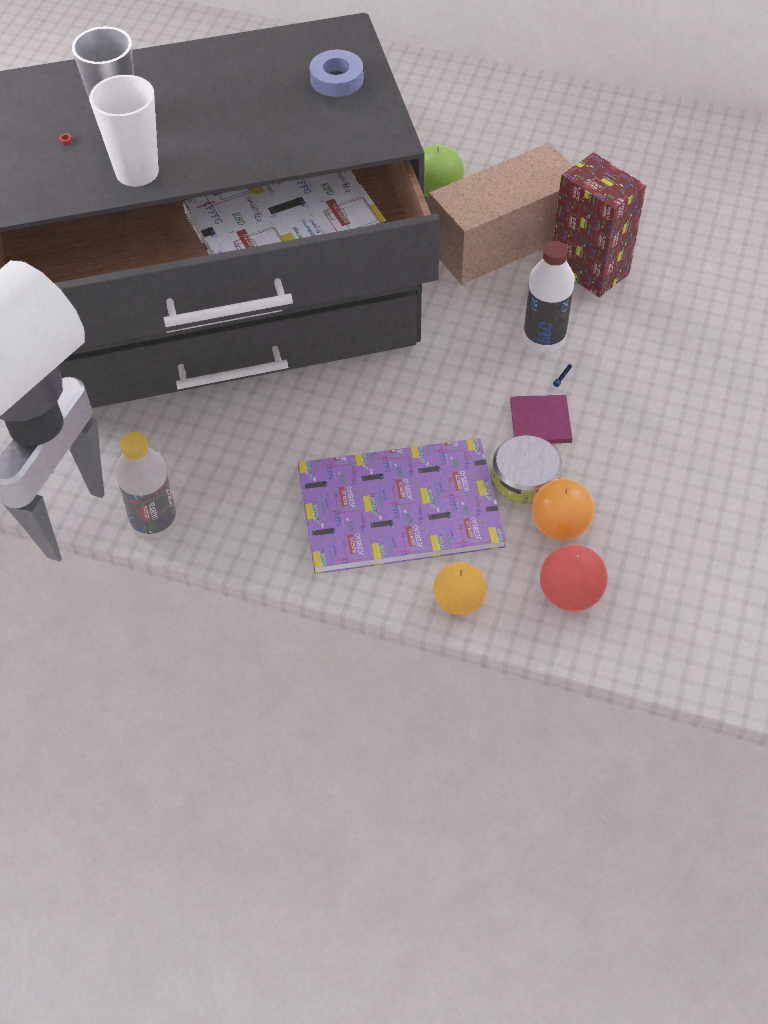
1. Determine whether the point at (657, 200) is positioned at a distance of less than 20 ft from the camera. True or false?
True.
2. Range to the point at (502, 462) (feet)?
Depth: 5.4 ft.
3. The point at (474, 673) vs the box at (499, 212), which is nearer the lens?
That would be the box at (499, 212).
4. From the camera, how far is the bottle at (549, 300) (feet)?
I'd estimate 5.7 ft.
